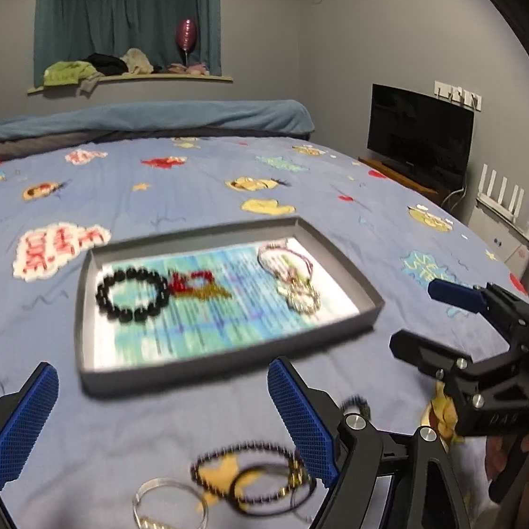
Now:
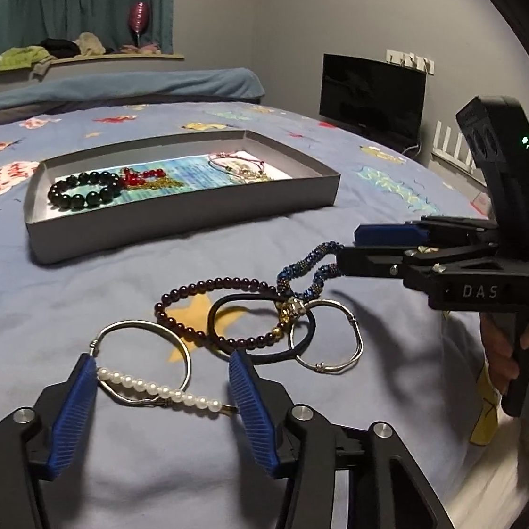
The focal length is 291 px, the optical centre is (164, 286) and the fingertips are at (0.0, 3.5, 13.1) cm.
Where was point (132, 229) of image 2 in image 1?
[179, 377]
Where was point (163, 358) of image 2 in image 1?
[190, 508]
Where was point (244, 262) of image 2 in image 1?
[275, 421]
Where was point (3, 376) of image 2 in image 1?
[73, 523]
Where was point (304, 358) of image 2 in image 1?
[300, 512]
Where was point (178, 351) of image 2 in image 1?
[202, 506]
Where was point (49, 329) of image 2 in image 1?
[106, 479]
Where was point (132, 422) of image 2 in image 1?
out of view
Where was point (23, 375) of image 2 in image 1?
[88, 523]
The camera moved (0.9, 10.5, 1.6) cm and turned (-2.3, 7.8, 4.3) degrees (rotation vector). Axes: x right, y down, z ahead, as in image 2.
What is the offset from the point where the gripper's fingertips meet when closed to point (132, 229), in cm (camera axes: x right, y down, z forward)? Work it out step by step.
In image 1: (179, 377)
Lens distortion: small
With the camera's turn undone = (179, 377) rotated by (2.3, -7.8, -4.3) degrees = (146, 365)
Shift in y = 365 - 229 = 136 px
Pixels from centre = 365 - 286 = 79 px
Depth = (focal length × move down - pixels from centre × move ahead) / shift = (291 × 10.5 - 79 × 1.6) / 136 = (3055.5 - 126.4) / 136 = 2929.1 / 136 = 21.5 cm
Right of the camera = (x - centre x) × depth / focal length = (132 - 164) × 21.5 / 291 = -2.4 cm
Down from the camera = (y - centre y) × depth / focal length = (229 - 286) × 21.5 / 291 = -4.2 cm
From the fingertips = (right, down, depth) - fingertips = (-2.4, -4.2, 21.5) - (0.0, 3.5, 13.1) = (-2.4, -7.7, 8.4) cm
Would closing now pinch that exact spot? no
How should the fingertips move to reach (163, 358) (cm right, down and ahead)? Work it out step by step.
In image 1: (190, 508)
Lens distortion: too large to triangulate
Depth ≈ 13.9 cm
Right of the camera = (x - centre x) × depth / focal length = (163 - 164) × 13.9 / 291 = 0.0 cm
Down from the camera = (y - centre y) × depth / focal length = (358 - 286) × 13.9 / 291 = 3.4 cm
From the fingertips = (right, down, depth) - fingertips = (0.0, 3.4, 13.9) - (0.0, 3.5, 13.1) = (0.0, -0.1, 0.8) cm
Would closing now pinch that exact spot? maybe
